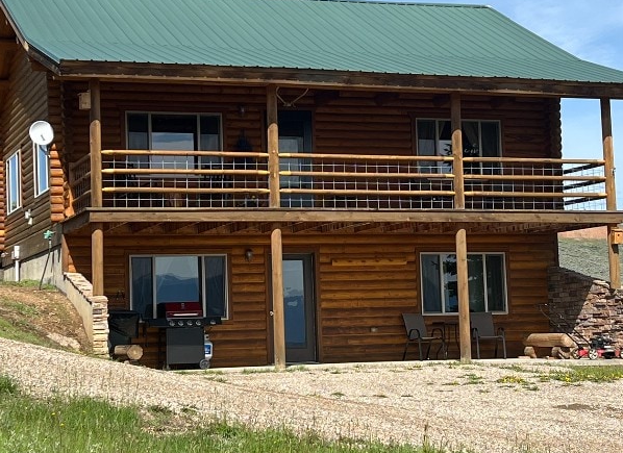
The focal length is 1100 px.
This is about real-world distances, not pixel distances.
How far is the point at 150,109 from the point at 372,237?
5.27m

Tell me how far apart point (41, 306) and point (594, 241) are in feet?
124

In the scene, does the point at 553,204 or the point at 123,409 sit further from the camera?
the point at 553,204

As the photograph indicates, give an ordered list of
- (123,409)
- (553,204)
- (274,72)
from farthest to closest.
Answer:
(553,204)
(274,72)
(123,409)

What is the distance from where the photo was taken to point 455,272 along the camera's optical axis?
77.7ft

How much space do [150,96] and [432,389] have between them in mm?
8521

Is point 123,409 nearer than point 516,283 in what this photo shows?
Yes

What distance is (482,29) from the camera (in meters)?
25.9

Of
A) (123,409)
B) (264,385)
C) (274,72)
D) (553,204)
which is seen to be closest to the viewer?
(123,409)

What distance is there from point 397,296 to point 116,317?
20.4 ft

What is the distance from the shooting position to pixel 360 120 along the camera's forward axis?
22.8 m

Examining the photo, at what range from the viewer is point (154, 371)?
1469 cm

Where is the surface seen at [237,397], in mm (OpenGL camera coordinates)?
(-853, -1950, -12619)

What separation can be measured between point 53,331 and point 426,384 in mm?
6301

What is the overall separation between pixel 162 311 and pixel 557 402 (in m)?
8.46

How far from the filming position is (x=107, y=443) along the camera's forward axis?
29.6 ft

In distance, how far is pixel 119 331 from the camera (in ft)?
64.3

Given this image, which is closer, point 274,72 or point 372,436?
point 372,436

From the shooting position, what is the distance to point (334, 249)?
22442 mm

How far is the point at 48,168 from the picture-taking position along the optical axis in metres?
21.3

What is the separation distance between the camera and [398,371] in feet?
61.1

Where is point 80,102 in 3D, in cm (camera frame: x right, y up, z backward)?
(-408, 219, -1922)

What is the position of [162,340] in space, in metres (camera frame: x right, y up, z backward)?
(-2.82, -2.14, -20.71)
